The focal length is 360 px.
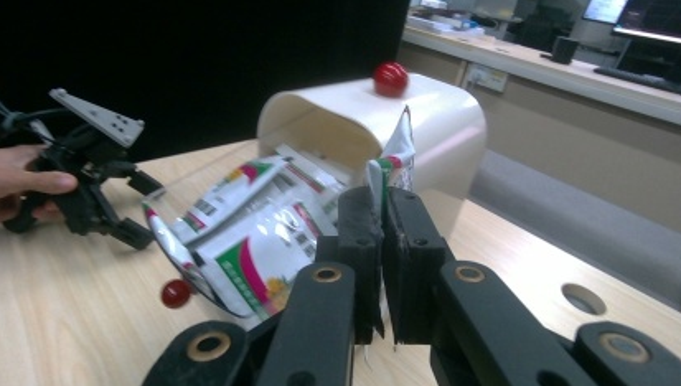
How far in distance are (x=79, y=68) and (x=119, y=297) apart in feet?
1.918

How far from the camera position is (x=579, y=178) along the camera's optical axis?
4.843 feet

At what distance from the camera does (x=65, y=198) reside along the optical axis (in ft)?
1.089

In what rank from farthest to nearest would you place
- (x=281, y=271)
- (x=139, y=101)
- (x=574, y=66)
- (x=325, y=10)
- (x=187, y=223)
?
(x=574, y=66) > (x=325, y=10) > (x=139, y=101) > (x=187, y=223) > (x=281, y=271)

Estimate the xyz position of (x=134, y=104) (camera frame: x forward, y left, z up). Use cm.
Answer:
(79.5, 45.9, 19.7)

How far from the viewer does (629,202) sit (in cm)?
138.3

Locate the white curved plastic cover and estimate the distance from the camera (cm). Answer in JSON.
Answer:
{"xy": [442, 117], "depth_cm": 26.1}

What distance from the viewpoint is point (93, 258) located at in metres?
0.360

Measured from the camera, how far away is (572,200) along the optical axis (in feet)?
6.747

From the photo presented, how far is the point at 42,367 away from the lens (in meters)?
0.266

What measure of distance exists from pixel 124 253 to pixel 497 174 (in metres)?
2.179

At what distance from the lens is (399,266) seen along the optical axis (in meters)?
0.078

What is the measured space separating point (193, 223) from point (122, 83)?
27.53 inches

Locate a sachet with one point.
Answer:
(394, 155)

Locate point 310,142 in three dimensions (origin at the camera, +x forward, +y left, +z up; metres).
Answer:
(0.319, 0.026, 0.045)

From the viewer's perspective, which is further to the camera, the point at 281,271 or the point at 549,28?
the point at 549,28

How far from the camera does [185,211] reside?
251mm

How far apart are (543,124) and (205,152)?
1.448 meters

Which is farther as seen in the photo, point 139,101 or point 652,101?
point 652,101
